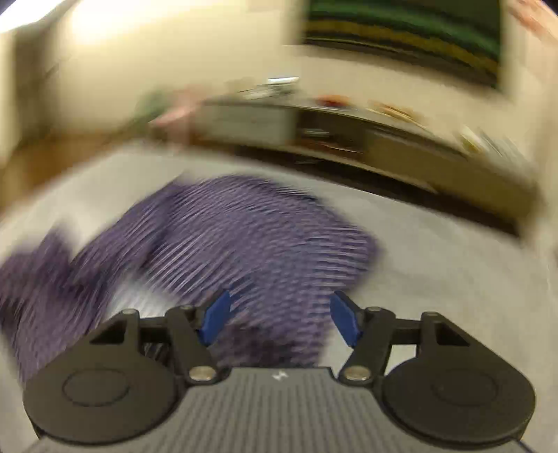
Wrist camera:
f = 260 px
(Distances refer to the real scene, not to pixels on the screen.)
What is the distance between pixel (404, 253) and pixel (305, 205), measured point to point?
I get 0.17 metres.
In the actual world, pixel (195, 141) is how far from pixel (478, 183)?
Approximately 2.20 metres.
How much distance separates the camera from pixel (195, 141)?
Approximately 2.06 metres.
